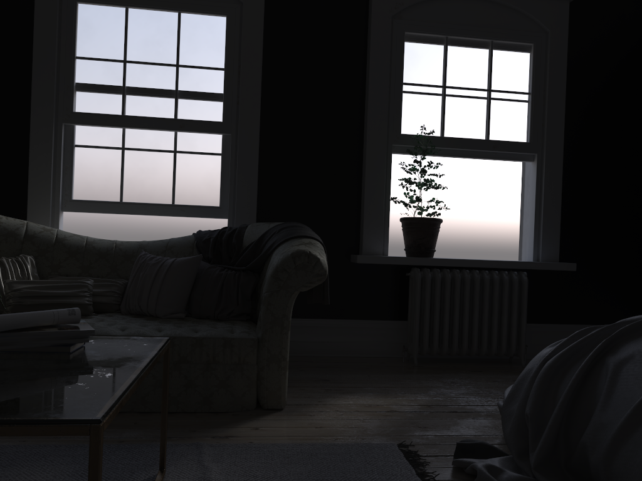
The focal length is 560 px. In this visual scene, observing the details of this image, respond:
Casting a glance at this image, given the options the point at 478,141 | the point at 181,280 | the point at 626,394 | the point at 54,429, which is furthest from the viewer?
the point at 478,141

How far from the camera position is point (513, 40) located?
5.06 m

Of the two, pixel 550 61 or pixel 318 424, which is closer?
pixel 318 424

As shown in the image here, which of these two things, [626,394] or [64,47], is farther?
[64,47]

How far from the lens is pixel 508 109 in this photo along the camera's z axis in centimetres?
508

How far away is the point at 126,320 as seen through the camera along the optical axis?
3.52 metres

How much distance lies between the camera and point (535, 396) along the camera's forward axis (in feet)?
7.92

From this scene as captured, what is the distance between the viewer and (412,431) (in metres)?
2.95

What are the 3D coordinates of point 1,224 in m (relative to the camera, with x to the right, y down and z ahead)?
(-2.27, -0.19, 3.94)

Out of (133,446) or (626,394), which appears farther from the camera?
(133,446)

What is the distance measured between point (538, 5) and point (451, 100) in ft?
3.89

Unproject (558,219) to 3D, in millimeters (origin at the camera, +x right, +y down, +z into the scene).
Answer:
(2183, -295, 5100)

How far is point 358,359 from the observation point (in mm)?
4839

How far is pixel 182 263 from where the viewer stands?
3.78m

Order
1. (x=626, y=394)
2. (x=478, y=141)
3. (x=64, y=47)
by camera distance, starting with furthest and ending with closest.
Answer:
(x=478, y=141) → (x=64, y=47) → (x=626, y=394)

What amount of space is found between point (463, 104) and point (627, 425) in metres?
3.62

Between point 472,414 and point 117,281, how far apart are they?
8.33 feet

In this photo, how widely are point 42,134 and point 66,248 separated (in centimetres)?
112

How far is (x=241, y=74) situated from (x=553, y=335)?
146 inches

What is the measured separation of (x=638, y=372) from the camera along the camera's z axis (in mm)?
2140

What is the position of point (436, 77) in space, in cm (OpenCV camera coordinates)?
(104, -156, 499)

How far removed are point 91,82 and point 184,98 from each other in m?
0.75

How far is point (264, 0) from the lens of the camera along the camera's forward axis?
192 inches
